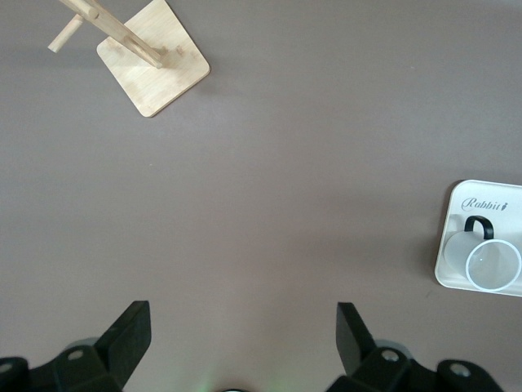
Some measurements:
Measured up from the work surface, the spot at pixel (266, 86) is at 0 centimeters.
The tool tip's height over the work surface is 47 centimeters.
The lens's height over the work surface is 63 centimeters.
